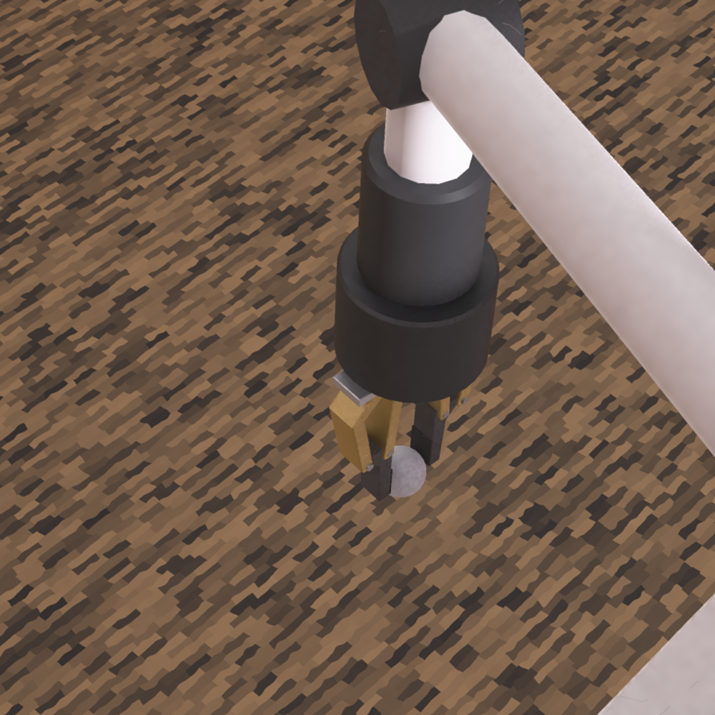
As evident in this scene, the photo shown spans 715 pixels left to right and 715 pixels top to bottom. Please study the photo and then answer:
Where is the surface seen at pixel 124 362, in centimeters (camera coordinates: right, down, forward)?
(-31.3, 0.6, 241.5)

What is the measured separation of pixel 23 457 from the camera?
229.8cm

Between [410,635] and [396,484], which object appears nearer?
[396,484]

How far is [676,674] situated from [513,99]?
1.546ft

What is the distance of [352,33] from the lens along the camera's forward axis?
2.922 metres

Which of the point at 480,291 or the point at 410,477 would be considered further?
the point at 410,477

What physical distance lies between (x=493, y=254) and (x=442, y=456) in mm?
1423

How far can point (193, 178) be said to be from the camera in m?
2.673

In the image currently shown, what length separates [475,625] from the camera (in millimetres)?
2129

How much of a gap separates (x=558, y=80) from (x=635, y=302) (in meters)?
2.270

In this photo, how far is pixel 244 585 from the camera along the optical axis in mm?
2165

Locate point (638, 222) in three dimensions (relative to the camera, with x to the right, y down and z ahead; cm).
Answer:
(10.1, -4.8, 64.3)

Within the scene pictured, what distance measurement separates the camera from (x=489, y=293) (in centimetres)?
88.0

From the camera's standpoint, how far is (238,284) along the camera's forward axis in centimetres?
252.0

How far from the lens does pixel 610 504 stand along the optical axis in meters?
2.257

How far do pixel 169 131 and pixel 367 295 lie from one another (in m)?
1.921

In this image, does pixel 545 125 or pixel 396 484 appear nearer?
pixel 545 125

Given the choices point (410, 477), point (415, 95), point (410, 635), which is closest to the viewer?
point (415, 95)

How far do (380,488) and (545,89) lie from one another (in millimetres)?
339

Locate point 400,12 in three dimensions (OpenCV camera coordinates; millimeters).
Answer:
(18, -144, 751)

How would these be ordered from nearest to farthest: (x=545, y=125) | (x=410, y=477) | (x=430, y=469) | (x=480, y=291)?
(x=545, y=125) < (x=480, y=291) < (x=410, y=477) < (x=430, y=469)

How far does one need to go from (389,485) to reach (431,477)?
128.6 centimetres

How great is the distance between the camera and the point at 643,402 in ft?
7.792
